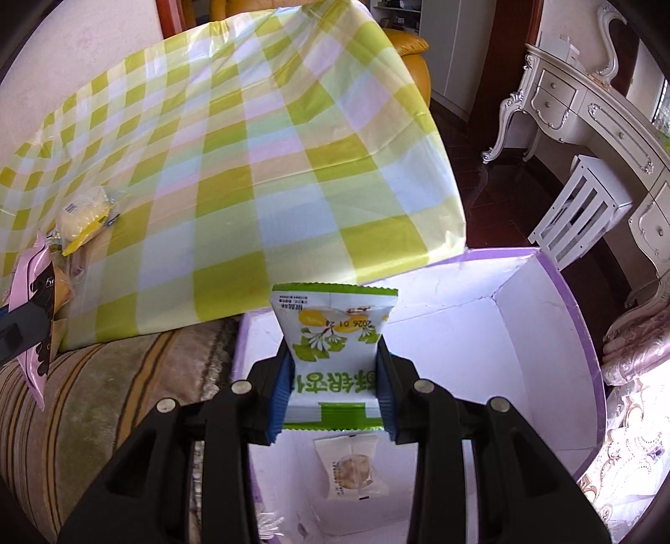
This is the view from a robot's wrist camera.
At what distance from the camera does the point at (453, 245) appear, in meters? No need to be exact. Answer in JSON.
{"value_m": 0.18}
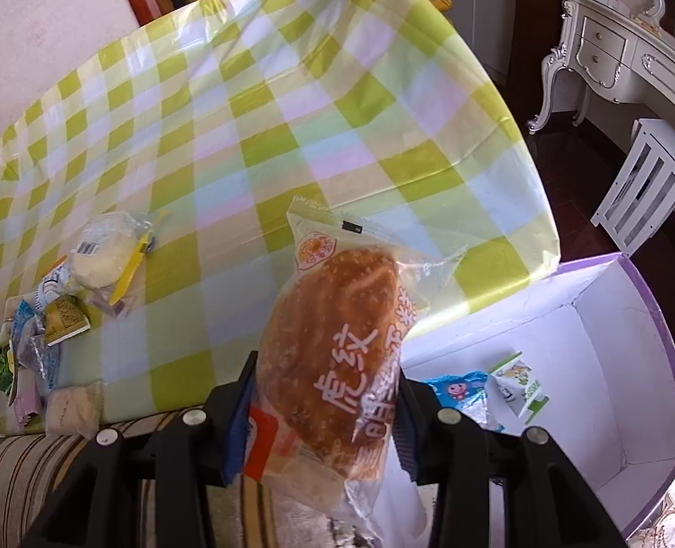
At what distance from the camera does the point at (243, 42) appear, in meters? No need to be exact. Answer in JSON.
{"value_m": 0.38}
